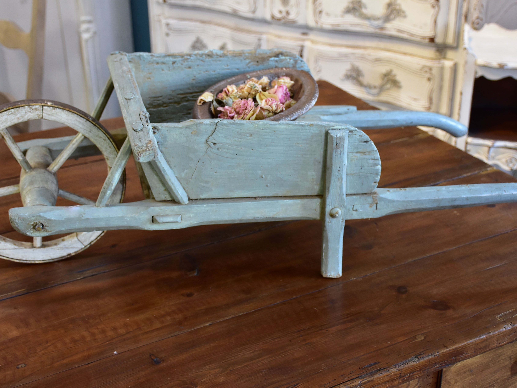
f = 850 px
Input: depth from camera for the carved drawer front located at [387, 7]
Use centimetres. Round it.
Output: 251 cm
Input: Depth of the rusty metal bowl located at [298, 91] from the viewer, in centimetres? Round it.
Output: 156 cm
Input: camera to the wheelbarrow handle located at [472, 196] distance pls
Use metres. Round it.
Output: 1.44 m
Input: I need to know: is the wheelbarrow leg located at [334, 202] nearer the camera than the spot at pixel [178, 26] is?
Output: yes
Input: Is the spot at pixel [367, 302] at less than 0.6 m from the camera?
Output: no
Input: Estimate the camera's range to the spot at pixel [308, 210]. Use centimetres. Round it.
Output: 143 cm
